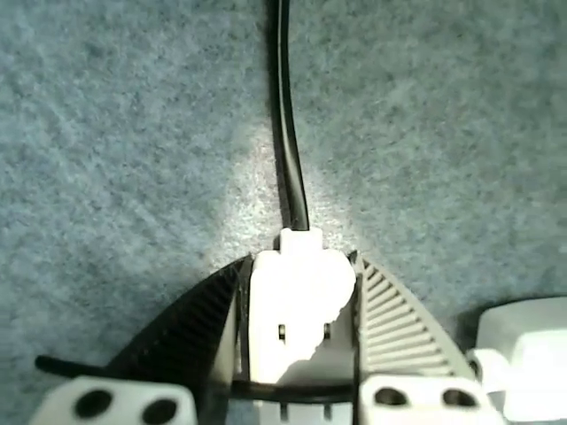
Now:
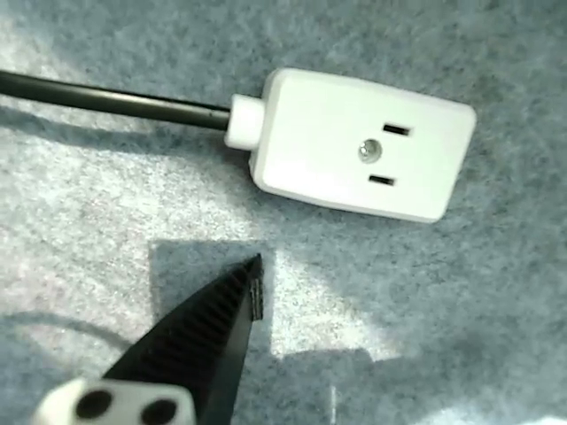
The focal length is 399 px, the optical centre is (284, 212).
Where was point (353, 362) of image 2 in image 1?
out of view
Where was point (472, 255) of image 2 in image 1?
out of view
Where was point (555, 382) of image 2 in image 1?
out of view
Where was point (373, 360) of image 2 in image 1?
out of view
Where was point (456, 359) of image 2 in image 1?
out of view
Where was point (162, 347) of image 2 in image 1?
on the gripper
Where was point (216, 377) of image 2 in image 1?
on the gripper
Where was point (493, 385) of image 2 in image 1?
out of view
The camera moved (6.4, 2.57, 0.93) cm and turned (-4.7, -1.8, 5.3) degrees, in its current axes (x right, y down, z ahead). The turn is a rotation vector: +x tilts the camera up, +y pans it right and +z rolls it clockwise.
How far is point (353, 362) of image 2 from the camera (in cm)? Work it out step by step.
Same point in image 1: out of view, so can't triangulate
Estimated depth: about 13.4 cm
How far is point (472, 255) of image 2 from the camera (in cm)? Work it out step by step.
Same point in image 1: out of view, so can't triangulate
Estimated depth: about 12.5 cm
